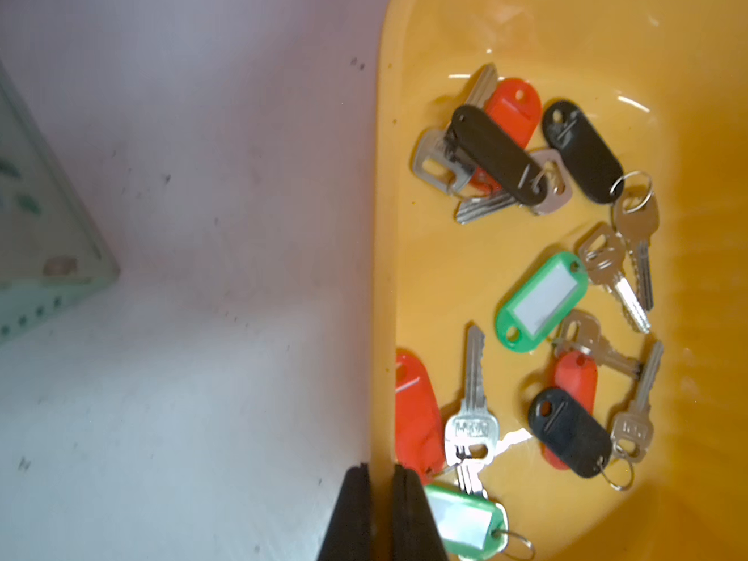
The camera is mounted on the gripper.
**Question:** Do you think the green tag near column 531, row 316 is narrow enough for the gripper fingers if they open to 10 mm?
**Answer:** No.

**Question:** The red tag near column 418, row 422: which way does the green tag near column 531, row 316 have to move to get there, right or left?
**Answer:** Left.

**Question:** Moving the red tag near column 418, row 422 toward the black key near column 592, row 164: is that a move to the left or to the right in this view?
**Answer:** Right.

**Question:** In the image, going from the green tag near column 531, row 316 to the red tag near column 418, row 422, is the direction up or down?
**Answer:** Down.

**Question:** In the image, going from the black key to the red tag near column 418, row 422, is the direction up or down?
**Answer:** Down.

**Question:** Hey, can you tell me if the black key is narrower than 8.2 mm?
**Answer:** No.

